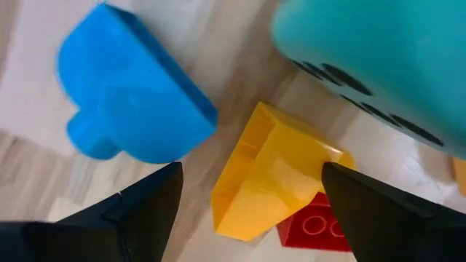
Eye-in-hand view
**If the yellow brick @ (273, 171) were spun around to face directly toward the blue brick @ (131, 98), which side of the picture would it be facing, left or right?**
left

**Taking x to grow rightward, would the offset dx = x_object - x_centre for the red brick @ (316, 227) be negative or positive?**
positive

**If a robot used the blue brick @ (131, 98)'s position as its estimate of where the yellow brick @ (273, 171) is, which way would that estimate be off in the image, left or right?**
left

